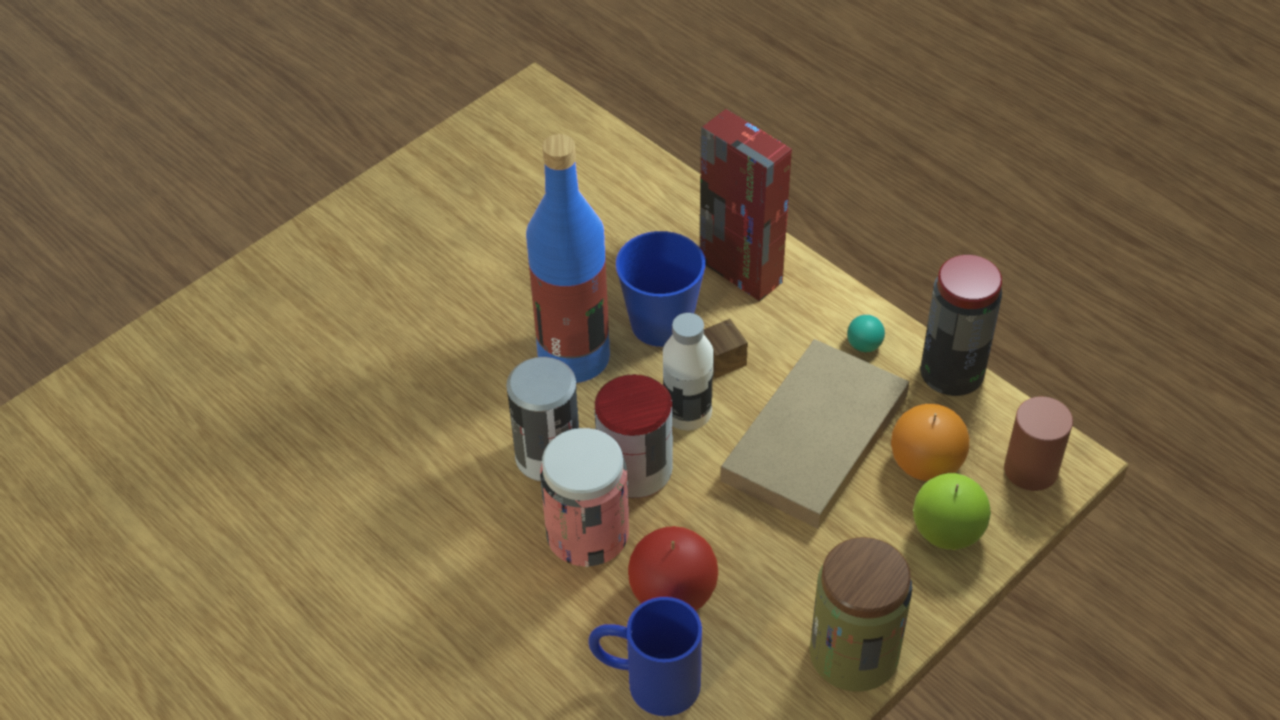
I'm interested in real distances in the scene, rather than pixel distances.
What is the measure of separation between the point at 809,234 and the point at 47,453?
1.652 metres

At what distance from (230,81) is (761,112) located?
1040 mm

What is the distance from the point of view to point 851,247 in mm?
3079

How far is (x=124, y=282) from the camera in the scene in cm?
305.6

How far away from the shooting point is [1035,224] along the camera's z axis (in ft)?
10.194

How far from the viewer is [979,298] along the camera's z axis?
65.60 inches

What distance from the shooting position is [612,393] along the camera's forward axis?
165.1cm

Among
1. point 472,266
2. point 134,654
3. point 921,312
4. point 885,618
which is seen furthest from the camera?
point 921,312

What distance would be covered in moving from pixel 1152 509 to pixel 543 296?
137.5 cm

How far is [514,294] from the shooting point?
6.175 ft

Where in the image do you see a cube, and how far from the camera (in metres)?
(726,347), 1.780 metres

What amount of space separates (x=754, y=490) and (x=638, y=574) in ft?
0.575

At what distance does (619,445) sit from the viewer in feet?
5.380

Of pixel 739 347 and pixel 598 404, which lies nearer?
pixel 598 404

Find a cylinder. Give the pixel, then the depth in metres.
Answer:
(1038, 443), 1.646 metres

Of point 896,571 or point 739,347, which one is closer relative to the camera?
point 896,571

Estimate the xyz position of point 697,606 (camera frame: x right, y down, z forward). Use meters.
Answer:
(0.053, 0.226, 1.586)

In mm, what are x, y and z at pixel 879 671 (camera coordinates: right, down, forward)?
(213, 277, 1539)

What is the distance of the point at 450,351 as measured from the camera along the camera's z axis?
183.2cm
